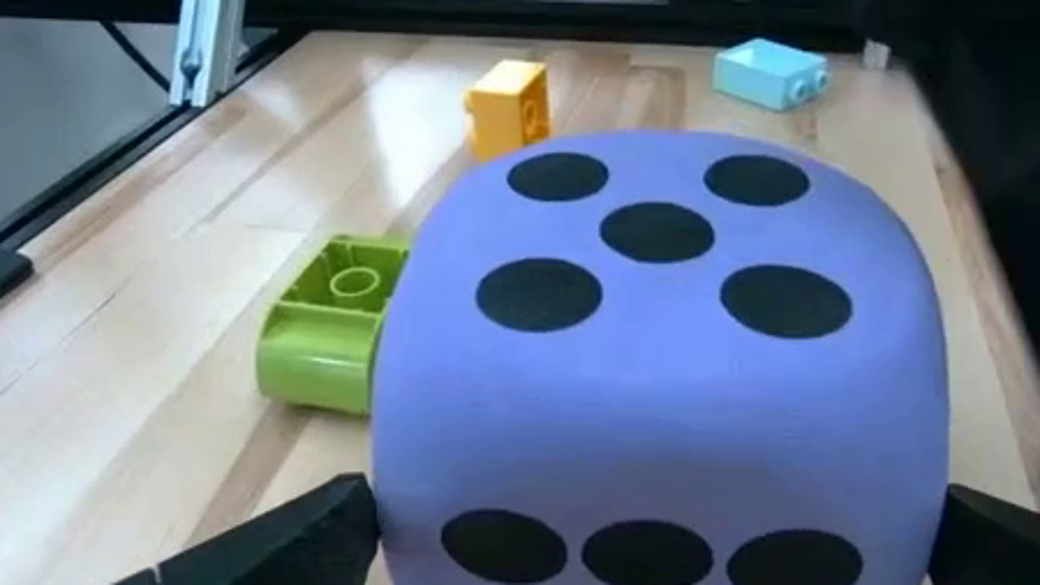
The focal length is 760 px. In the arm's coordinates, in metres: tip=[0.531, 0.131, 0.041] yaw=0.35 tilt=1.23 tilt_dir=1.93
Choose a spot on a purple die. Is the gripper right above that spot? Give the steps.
Purple die: pixel (655, 415)
Where the gripper would land: (654, 510)
Error right in the image ≈ 0.000 m
Error up in the image ≈ -0.006 m, ignoring height (the point only appears above the landing spot because of the viewpoint)
Image right, in the arm's axes = (cos(yaw), sin(yaw)) = (cos(0.35), sin(0.35)) = (0.939, 0.343)
Image up, in the arm's axes = (-sin(yaw), cos(yaw)) = (-0.343, 0.939)
Move = error right × image right + error up × image up = 0.000 × (0.939, 0.343) + (-0.006) × (-0.343, 0.939) = (0.002, -0.006) m
New position = tip + move = (0.531, 0.131) + (0.002, -0.006) = (0.533, 0.125) m
Distance to move = √(0.002² + (-0.006)²) = 0.006 m
Lined up (within 0.02 m)? 0.006 < 0.02, so yes
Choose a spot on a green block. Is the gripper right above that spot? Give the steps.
Green block: pixel (333, 322)
Where the gripper would land: (654, 510)
Error right in the image ≈ -0.074 m
Error up in the image ≈ 0.086 m
Image right, in the arm's axes = (cos(yaw), sin(yaw)) = (cos(0.35), sin(0.35)) = (0.939, 0.343)
Image up, in the arm's axes = (-sin(yaw), cos(yaw)) = (-0.343, 0.939)
Move = error right × image right + error up × image up = -0.074 × (0.939, 0.343) + 0.086 × (-0.343, 0.939) = (-0.099, 0.055) m
New position = tip + move = (0.531, 0.131) + (-0.099, 0.055) = (0.432, 0.186) m
Distance to move = √((-0.099)² + 0.055²) = 0.113 m
Lined up (within 0.02 m)? 0.113 ≥ 0.02, so no
